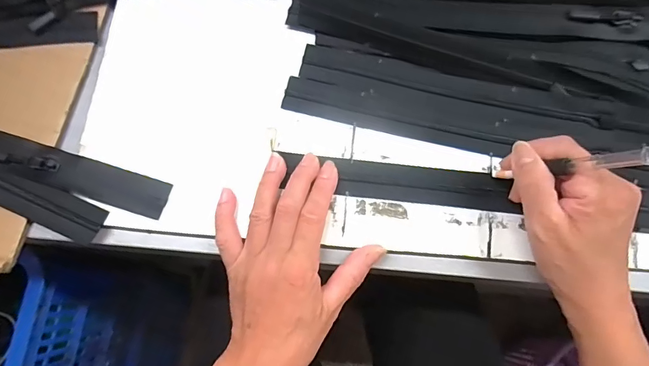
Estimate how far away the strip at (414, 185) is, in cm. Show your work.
Edges: (282, 181), (521, 207)
Real size ~ 19.3 cm
Size in pixels = sqrt((521 - 282)**2 + (207 - 181)**2) = 240 px
Focal length ~ 410 px
Distance from the camera = focal length * real size / size in pixels = 410 * 19.3 / 240 = 33.0 cm
